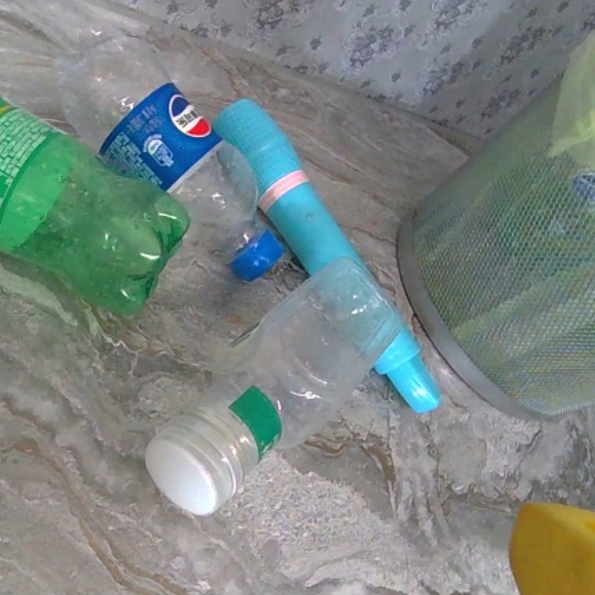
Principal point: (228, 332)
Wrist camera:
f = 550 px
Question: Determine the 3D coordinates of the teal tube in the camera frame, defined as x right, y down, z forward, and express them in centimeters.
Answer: (4.9, -7.1, 34.7)

